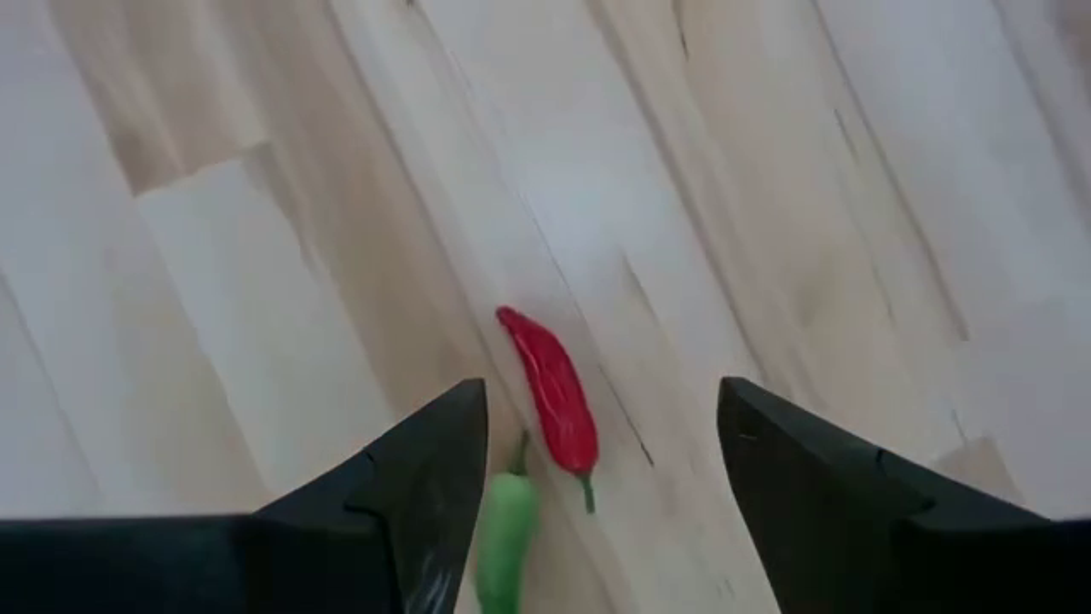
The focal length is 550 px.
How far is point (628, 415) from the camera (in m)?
0.17
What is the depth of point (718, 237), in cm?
18.0
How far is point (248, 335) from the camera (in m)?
0.17
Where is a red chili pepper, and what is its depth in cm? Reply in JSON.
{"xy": [566, 418], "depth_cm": 16.2}
